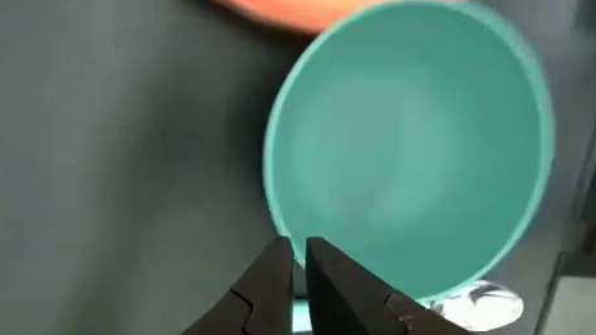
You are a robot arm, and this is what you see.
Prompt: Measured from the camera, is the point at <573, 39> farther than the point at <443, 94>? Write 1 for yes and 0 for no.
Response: 1

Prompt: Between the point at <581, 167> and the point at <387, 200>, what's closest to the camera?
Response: The point at <387, 200>.

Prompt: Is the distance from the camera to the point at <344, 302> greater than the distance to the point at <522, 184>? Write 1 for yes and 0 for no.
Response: 0

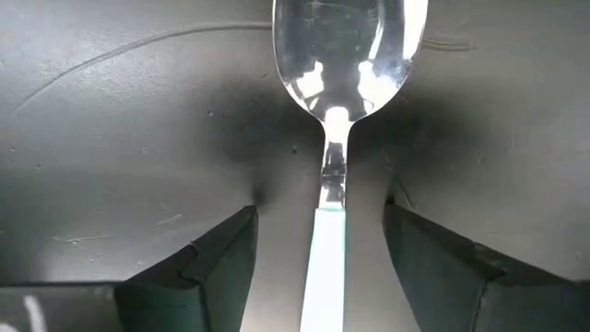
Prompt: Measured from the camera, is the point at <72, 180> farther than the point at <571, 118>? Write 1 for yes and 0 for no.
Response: 1

